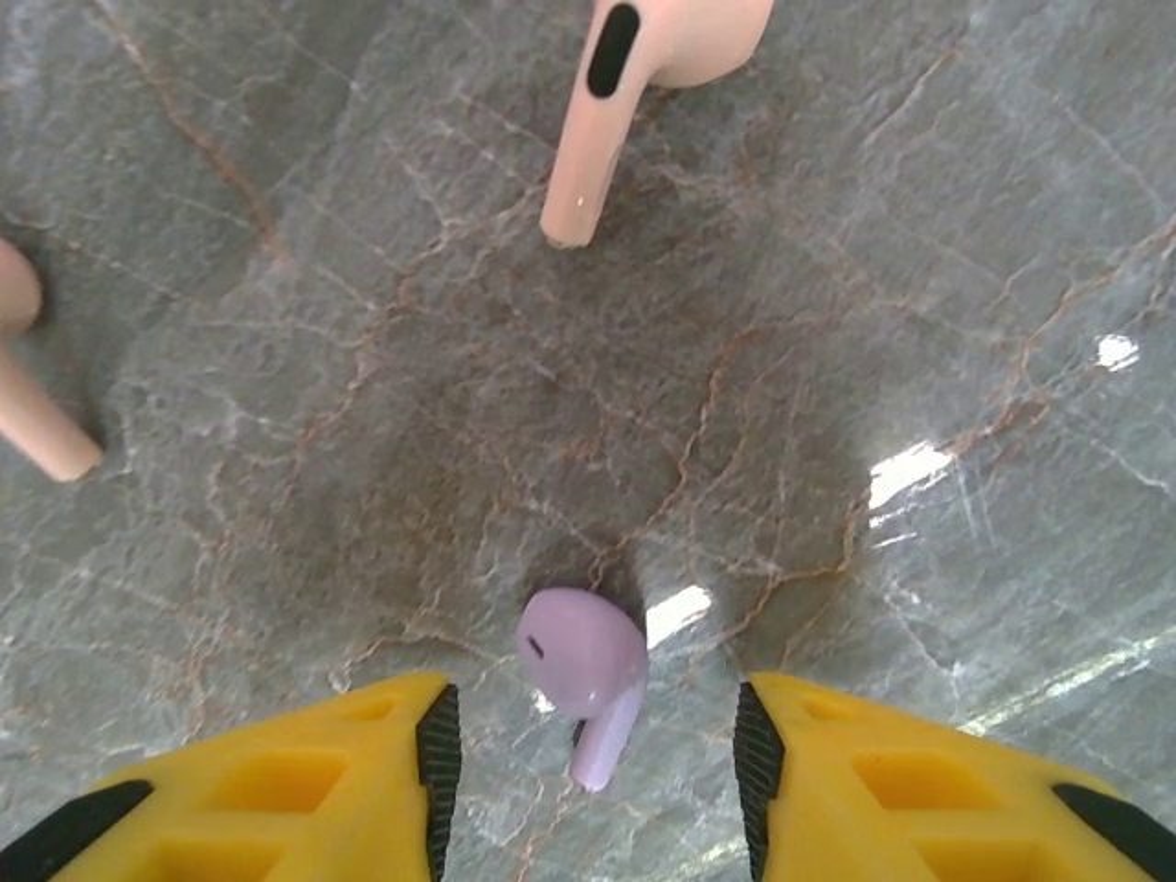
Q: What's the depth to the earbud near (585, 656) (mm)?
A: Depth: 88 mm.
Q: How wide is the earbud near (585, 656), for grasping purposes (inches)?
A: Close to 0.5 in.
